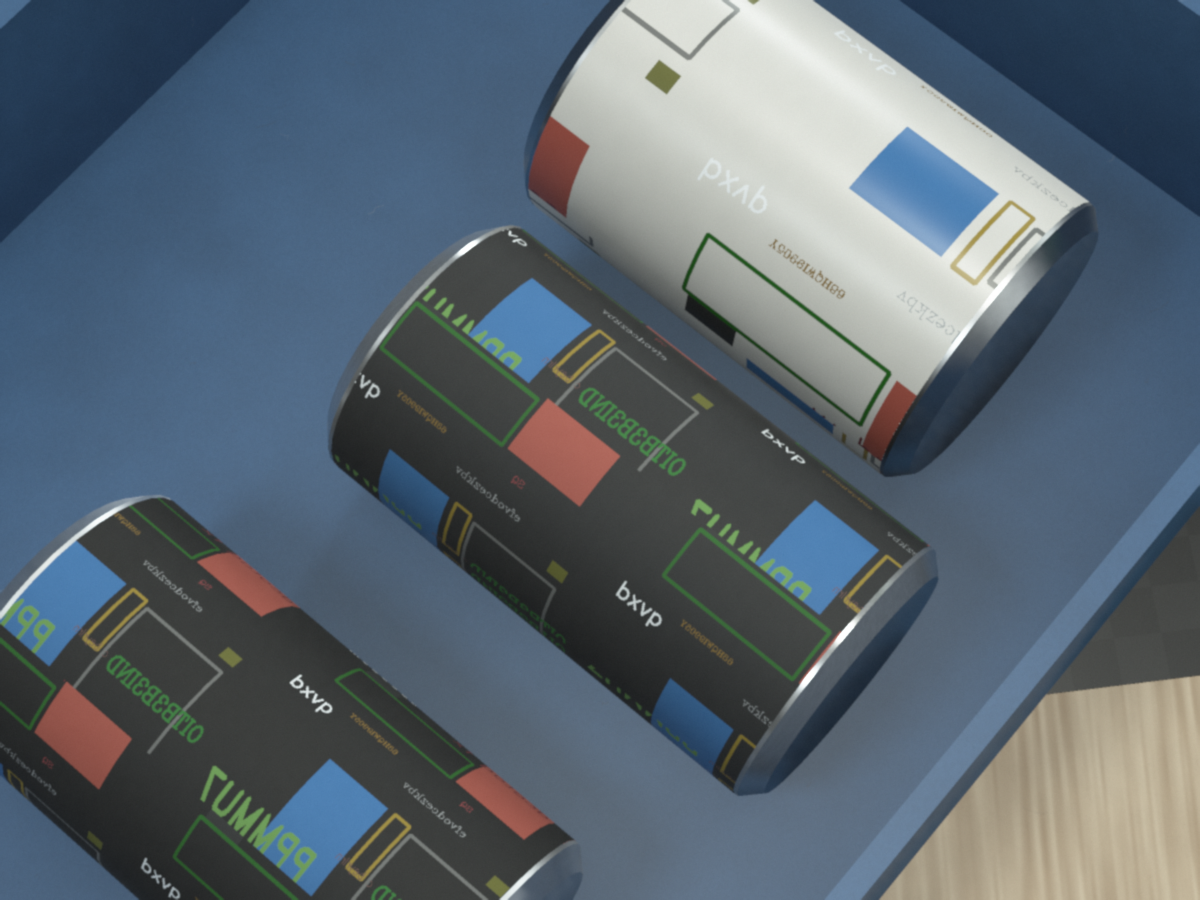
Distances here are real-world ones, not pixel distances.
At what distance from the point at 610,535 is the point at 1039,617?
4.54 inches

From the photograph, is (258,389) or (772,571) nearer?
(772,571)

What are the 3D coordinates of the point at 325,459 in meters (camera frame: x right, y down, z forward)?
(-0.063, 0.002, 0.590)

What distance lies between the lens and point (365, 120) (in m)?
0.621

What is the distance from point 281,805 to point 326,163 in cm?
18.4

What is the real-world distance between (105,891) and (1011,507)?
219mm

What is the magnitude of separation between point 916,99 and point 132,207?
0.191 m

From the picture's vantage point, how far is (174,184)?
0.615m

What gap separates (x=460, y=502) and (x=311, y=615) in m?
0.063

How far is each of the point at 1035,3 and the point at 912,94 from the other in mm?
60

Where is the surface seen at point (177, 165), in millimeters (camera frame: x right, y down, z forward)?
(-101, -68, 617)

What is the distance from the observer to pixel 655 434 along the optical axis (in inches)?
20.59

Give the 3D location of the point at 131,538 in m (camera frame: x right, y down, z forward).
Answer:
(-0.095, 0.018, 0.519)

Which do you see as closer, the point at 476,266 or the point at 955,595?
the point at 476,266

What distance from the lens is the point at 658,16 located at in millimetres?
547

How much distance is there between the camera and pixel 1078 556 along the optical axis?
583mm

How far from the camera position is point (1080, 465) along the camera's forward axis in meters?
0.591

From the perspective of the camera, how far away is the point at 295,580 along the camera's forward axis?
1.903 ft

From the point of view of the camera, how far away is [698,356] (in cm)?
60.0

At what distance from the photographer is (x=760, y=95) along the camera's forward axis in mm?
541
